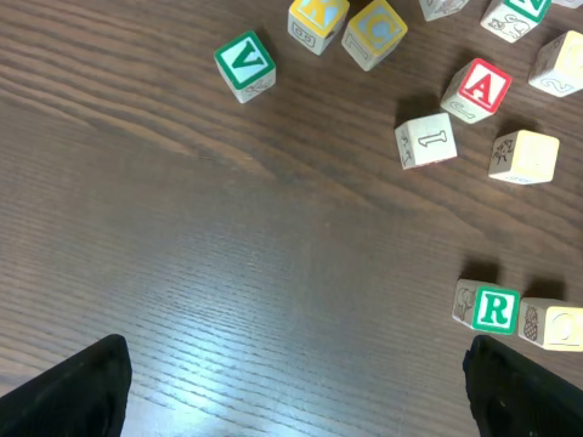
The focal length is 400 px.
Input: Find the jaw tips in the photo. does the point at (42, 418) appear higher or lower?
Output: lower
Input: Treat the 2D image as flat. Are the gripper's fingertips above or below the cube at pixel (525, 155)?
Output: below
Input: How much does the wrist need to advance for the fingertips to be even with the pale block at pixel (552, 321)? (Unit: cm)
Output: 13.7 centimeters
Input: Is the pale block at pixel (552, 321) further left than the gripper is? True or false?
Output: false
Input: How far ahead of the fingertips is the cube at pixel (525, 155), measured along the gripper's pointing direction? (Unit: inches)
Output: 7.3 inches
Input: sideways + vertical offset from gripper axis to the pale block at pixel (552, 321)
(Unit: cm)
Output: right by 17.5 centimeters and down by 10.6 centimeters
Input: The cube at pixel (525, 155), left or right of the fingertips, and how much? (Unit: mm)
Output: right by 155 millimeters
